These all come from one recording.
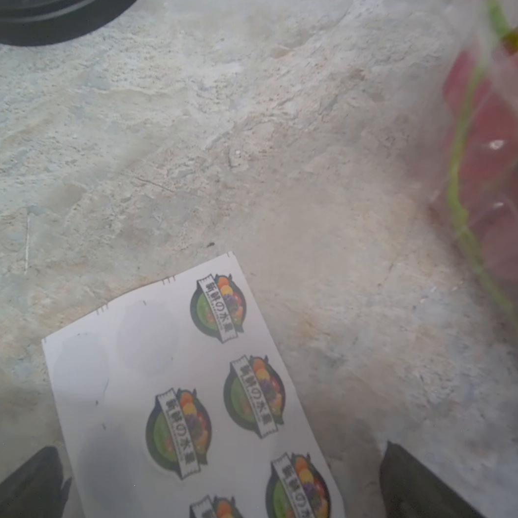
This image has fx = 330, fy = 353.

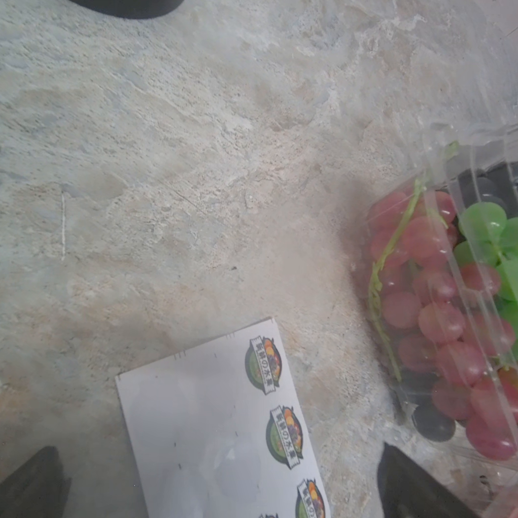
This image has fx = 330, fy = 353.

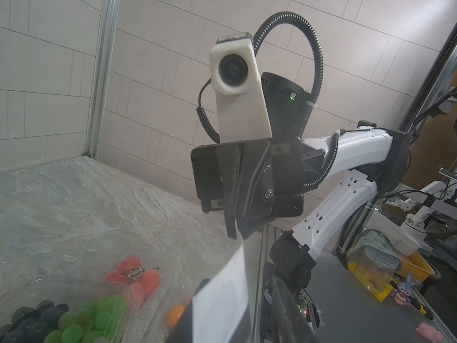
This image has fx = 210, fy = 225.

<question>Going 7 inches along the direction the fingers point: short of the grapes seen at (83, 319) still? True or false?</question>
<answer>False.</answer>
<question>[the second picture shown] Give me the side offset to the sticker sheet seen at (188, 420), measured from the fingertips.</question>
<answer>Left 0.5 inches.</answer>
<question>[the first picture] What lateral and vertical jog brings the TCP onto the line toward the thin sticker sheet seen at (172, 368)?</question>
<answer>Left 0.6 inches, up 0.5 inches.</answer>
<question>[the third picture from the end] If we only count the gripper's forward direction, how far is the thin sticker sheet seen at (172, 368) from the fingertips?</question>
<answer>0.8 inches.</answer>
